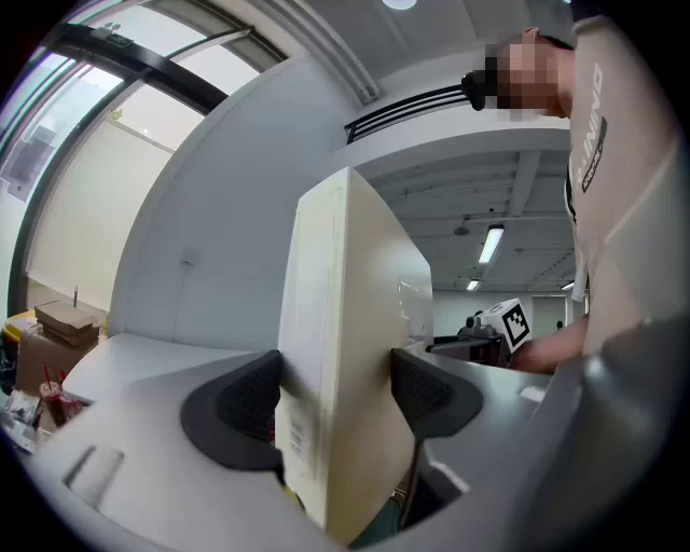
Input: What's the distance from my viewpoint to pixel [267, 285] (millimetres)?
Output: Around 1164 mm
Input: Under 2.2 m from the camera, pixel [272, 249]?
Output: Yes
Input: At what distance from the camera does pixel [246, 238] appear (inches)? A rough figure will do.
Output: Around 40 in
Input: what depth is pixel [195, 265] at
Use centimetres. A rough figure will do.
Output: Around 76 cm
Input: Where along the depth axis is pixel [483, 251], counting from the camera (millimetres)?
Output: Around 2203 mm
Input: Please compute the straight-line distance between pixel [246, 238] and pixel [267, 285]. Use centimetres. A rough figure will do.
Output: Around 37 cm
